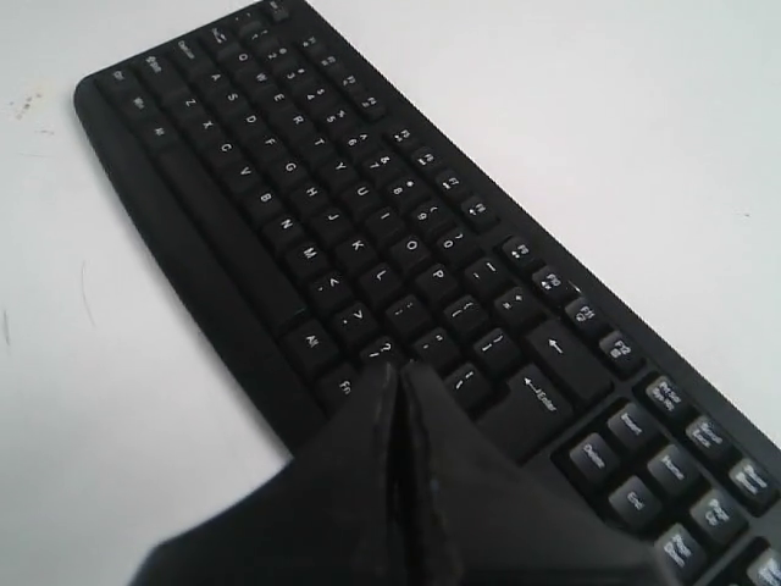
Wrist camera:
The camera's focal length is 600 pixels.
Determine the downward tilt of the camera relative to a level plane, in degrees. 60
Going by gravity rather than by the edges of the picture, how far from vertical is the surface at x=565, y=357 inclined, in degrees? 86
